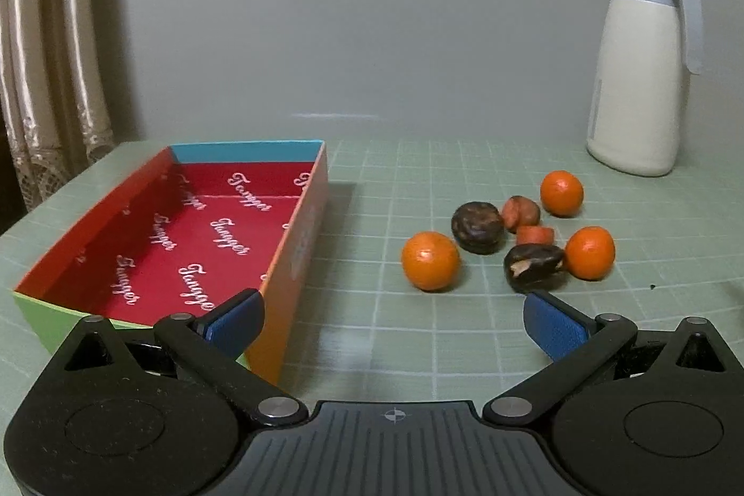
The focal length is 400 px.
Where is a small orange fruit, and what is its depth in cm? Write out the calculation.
Position in the image: (429, 255)
Endpoints: (430, 231), (430, 291)
Size in the image = 291 - 231 = 60 px
True size ~ 3.8 cm
Depth = focal length * true size / size in the image = 400 * 3.8 / 60 = 25.3 cm
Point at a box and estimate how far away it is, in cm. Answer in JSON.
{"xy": [211, 222], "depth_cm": 32.8}
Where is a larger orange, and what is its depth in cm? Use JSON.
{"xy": [562, 193], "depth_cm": 32.2}
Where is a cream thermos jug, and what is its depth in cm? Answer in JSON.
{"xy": [650, 44], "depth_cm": 34.5}
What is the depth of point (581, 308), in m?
0.236
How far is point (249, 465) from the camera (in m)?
0.045
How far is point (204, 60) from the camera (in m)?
0.539
